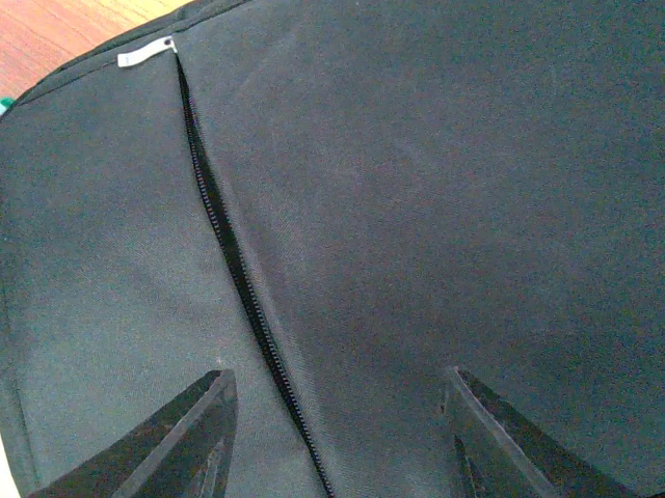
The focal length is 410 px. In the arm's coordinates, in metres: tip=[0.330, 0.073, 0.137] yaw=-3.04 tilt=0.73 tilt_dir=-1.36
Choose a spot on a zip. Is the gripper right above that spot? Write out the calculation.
Zip: pixel (213, 202)
Going straight down, the gripper lands at: (353, 381)
Gap right in the image ≈ -0.056 m
Gap up in the image ≈ 0.069 m
Image right, in the arm's axes = (cos(yaw), sin(yaw)) = (cos(-3.04), sin(-3.04)) = (-0.995, -0.101)
Image up, in the arm's axes = (-sin(yaw), cos(yaw)) = (0.101, -0.995)
Move = gap right × image right + gap up × image up = -0.056 × (-0.995, -0.101) + 0.069 × (0.101, -0.995) = (0.063, -0.063) m
Goal = tip + move = (0.330, 0.073) + (0.063, -0.063) = (0.393, 0.010) m
Length of the move = √(0.063² + (-0.063)²) = 0.089 m
Lined up (within 0.02 m)? 0.089 ≥ 0.02, so no
